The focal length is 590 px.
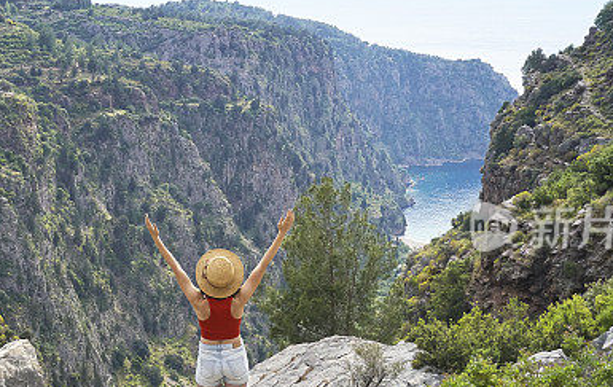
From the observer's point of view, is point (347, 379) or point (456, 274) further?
point (456, 274)

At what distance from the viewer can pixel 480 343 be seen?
1874cm

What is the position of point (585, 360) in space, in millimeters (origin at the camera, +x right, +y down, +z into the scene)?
(5195, 3263, 12592)

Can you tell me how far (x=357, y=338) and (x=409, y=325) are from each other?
9109 millimetres

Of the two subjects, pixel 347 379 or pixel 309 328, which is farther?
pixel 309 328

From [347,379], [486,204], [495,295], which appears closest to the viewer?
[347,379]

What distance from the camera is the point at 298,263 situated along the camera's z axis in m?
25.2

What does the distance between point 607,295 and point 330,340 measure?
8230 millimetres

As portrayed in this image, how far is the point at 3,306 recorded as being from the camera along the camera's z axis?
68.9m

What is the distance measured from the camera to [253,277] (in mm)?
8138

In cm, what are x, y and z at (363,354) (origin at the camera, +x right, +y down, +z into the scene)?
(149, 452, 1700)

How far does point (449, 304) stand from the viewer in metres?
33.8

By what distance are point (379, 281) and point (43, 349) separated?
61169 mm

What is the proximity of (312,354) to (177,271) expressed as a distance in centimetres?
1291

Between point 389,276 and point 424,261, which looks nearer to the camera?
point 389,276

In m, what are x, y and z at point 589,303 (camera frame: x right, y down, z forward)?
(8.83, 3.62, 21.20)

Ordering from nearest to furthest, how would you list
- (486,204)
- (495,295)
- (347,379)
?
(347,379)
(495,295)
(486,204)

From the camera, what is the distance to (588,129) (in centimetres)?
5639

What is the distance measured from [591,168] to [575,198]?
2.17 meters

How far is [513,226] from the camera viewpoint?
1420 inches

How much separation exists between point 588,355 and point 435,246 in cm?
5345

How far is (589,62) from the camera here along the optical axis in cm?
7310

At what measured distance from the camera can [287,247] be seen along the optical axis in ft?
81.8
